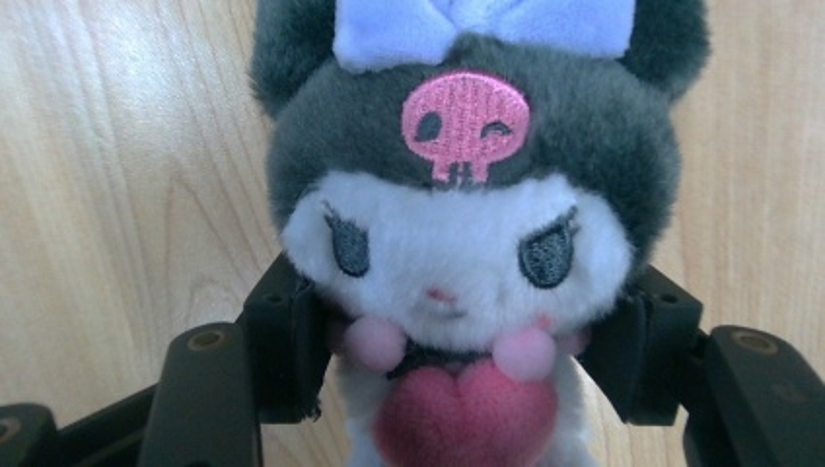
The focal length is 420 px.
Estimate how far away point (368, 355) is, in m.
0.075
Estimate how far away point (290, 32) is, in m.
0.068
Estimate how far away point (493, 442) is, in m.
0.067
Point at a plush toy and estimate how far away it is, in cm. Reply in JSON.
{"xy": [473, 164], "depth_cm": 6.5}
